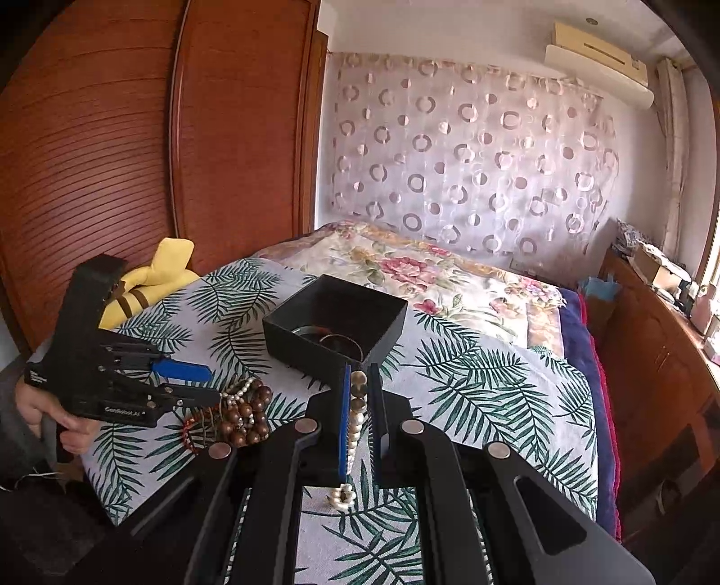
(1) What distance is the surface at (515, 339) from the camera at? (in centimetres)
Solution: Around 82.9 cm
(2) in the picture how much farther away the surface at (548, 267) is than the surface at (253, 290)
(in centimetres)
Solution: Around 127.1 cm
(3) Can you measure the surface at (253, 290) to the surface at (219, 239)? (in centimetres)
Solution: Around 73.1 cm
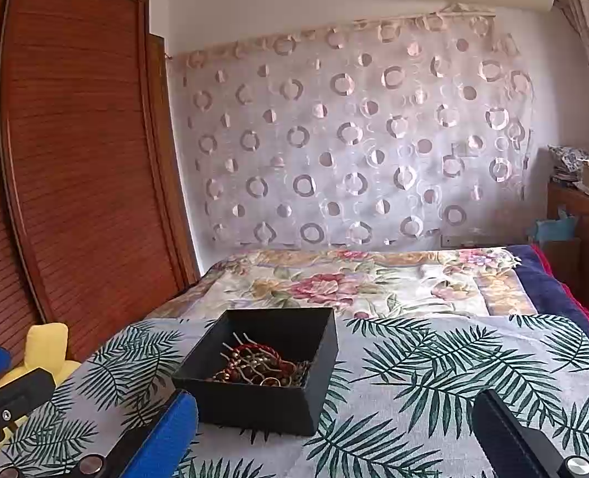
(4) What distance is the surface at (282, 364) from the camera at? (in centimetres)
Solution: Around 29.7 cm
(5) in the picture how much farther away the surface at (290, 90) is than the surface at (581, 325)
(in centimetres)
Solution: Around 136.0 cm
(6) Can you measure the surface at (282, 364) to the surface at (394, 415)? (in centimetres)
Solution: Around 11.2 cm
